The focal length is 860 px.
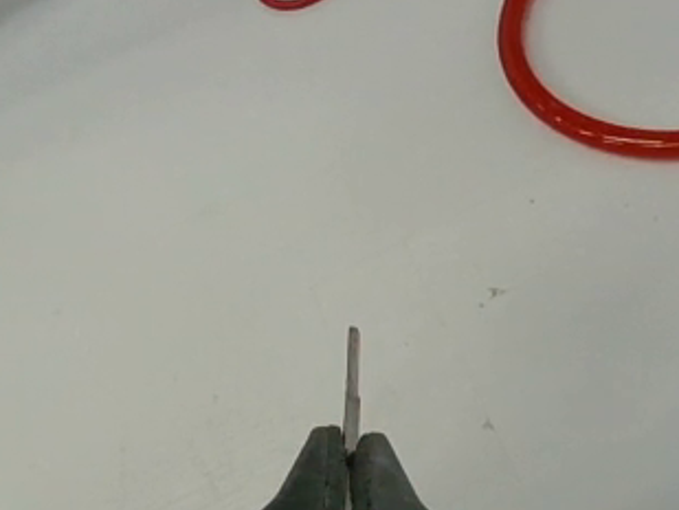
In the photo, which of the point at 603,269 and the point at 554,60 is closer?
the point at 603,269

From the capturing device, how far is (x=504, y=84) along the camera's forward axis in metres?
0.43

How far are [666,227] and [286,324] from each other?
0.17 metres

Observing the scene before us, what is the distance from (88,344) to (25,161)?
140mm

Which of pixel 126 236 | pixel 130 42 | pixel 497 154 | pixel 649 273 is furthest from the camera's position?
pixel 130 42

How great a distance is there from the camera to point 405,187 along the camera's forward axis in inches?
16.39

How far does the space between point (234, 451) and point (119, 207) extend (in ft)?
0.53

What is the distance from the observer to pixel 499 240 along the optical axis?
0.39 meters

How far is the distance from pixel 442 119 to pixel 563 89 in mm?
59

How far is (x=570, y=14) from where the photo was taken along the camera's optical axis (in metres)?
0.44

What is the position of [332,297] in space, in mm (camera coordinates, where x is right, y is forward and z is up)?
(-3, 395, -20)

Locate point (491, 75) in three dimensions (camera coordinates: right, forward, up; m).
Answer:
(0.075, 0.437, 0.088)

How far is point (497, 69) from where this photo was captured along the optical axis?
438 mm

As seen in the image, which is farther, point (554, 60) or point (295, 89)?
point (295, 89)

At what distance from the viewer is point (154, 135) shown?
1.589 feet

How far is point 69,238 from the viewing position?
46.4cm

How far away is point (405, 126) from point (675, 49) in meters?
0.13

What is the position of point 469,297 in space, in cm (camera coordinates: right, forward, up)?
(5.7, 37.5, -1.9)

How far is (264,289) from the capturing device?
1.343 feet

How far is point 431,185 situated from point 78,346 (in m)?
0.19

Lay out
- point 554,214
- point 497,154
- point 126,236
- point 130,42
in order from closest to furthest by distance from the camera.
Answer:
point 554,214, point 497,154, point 126,236, point 130,42

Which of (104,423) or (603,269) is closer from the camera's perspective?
(603,269)

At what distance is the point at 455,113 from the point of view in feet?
1.41
